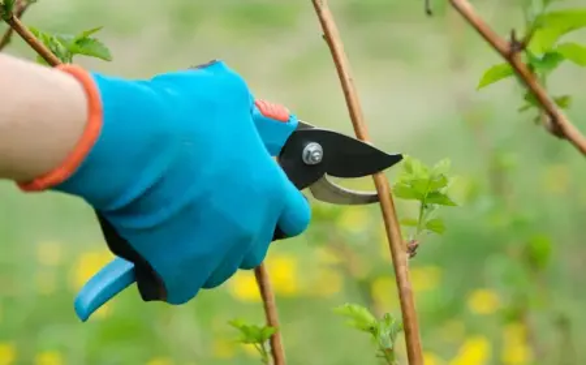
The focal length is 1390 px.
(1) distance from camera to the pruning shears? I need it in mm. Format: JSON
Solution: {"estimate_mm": 880}
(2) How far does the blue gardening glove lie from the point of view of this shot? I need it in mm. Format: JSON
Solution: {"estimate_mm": 769}
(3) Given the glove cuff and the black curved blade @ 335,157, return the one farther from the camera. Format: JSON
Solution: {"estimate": "black curved blade"}
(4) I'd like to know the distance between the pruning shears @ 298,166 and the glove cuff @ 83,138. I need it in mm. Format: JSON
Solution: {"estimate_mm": 191}
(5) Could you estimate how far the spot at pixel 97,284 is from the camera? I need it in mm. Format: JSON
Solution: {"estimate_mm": 827}
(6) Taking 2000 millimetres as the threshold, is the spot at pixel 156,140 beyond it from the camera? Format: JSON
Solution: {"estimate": false}
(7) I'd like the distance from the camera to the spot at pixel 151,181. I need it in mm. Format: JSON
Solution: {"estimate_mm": 756}
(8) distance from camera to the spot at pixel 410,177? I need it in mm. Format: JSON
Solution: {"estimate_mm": 830}
